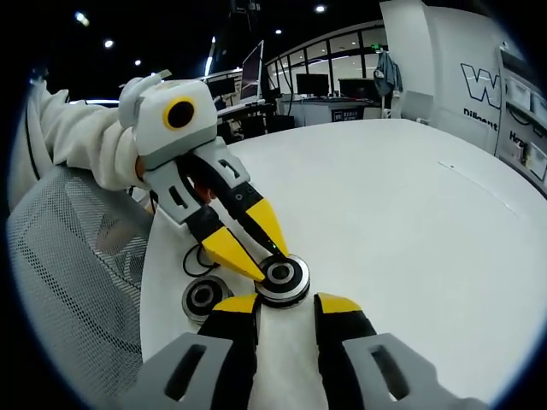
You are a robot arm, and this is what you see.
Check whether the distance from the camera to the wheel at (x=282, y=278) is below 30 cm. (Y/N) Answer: Y
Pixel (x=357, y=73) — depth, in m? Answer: 2.621 m
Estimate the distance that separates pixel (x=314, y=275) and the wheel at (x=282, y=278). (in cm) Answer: 3.4 cm
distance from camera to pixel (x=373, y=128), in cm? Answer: 54.6 cm
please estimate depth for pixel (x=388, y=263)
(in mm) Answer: 137 mm
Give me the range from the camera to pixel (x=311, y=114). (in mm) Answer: 2043 mm
